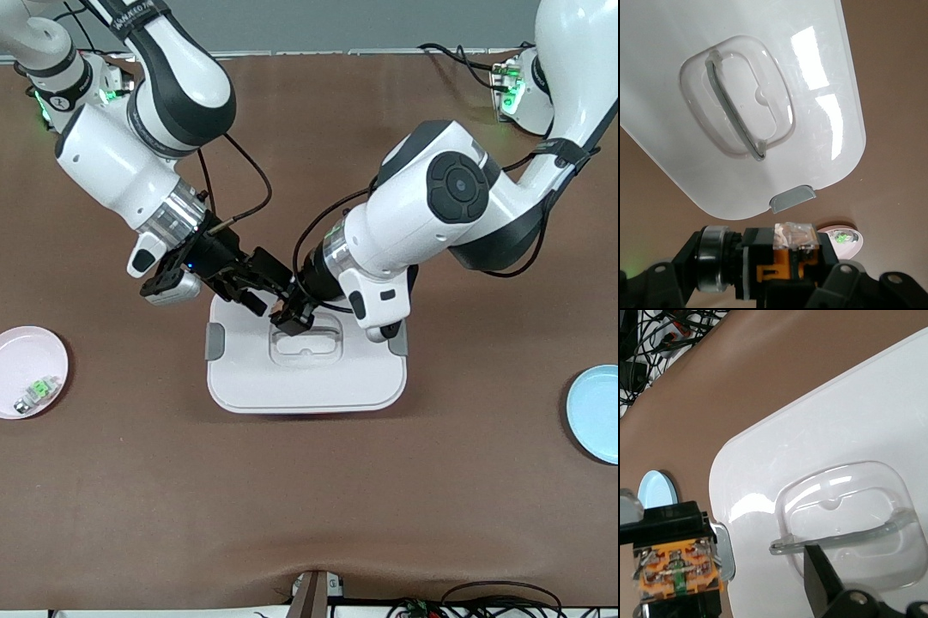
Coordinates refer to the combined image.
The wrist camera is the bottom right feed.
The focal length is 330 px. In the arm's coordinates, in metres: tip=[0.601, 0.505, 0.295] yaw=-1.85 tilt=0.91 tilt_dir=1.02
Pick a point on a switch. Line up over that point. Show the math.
Switch: at (675, 567)
Where the gripper would land: (707, 552)
Gap right in the picture ≈ 0.039 m, ignoring height (the point only appears left of the landing spot because of the viewpoint)
Gap up in the picture ≈ 0.009 m, ignoring height (the point only appears below the landing spot because of the viewpoint)
Picture right, in the arm's axes = (cos(yaw), sin(yaw)) = (cos(-1.85), sin(-1.85)) = (-0.276, -0.961)
Picture up, in the arm's axes = (-sin(yaw), cos(yaw)) = (0.961, -0.276)
Move = gap right × picture right + gap up × picture up = 0.039 × (-0.276, -0.961) + 0.009 × (0.961, -0.276) = (-0.002, -0.040) m
Goal = tip + move = (0.601, 0.505) + (-0.002, -0.040) = (0.599, 0.465) m
Distance to move = √((-0.002)² + (-0.040)²) = 0.040 m
Already lined up (within 0.02 m)? 0.040 ≥ 0.02, so no
